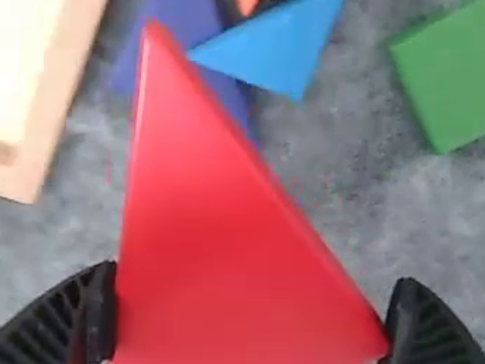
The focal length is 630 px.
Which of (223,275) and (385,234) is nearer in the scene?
(223,275)

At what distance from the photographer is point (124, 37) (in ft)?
0.556

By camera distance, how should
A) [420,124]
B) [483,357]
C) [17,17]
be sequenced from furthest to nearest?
1. [420,124]
2. [17,17]
3. [483,357]

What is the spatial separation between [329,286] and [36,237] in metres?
0.109

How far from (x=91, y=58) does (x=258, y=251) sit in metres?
0.088

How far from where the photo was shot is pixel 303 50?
0.541 feet

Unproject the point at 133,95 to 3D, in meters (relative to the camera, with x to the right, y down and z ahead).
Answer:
(-0.029, -0.023, 0.166)

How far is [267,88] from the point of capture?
16.5 cm

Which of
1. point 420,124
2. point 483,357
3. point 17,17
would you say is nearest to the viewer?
point 483,357

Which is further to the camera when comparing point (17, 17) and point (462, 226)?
point (462, 226)

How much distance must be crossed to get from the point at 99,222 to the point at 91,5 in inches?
2.54

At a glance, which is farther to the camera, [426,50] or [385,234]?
[385,234]

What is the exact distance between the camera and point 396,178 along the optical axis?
0.624 feet

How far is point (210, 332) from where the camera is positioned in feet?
0.376

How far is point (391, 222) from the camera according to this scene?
0.195 m

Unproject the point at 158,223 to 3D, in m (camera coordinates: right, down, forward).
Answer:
(-0.015, 0.007, 0.109)

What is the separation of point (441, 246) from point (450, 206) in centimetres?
1.3

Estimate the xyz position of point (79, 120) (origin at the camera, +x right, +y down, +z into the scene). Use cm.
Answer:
(-4.6, -1.7, 17.7)

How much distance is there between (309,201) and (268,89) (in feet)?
0.134

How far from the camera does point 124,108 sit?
176 mm

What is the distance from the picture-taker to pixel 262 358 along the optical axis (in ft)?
0.380

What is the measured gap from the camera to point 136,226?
11.0cm

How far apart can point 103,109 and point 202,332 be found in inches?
3.30
